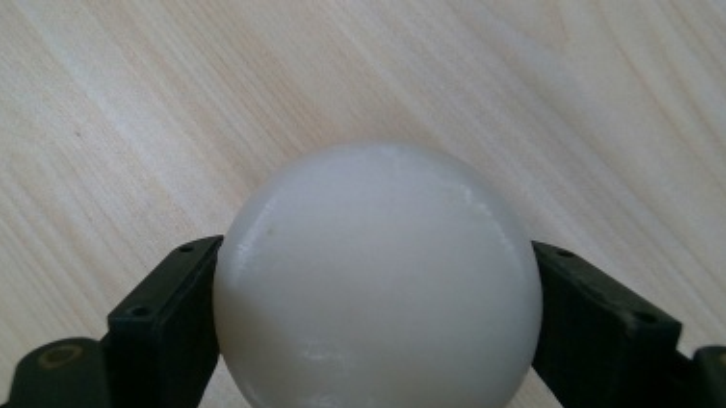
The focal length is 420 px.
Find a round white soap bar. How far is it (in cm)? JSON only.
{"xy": [376, 283], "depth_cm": 7.6}
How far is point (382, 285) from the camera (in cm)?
7.6
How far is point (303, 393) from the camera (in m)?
0.079
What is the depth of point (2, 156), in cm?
14.6
